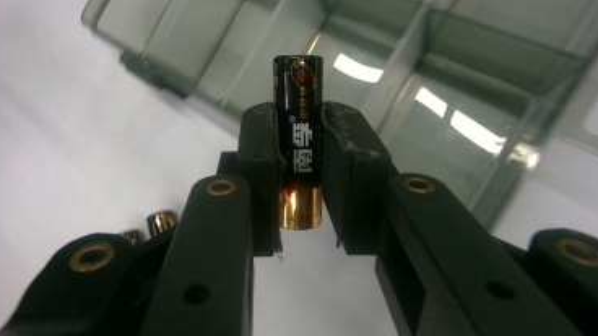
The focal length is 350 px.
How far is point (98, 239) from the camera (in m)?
0.06
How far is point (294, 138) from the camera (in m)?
0.09
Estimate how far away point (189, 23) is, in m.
0.17
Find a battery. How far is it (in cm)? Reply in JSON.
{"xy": [298, 70], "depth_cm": 8.9}
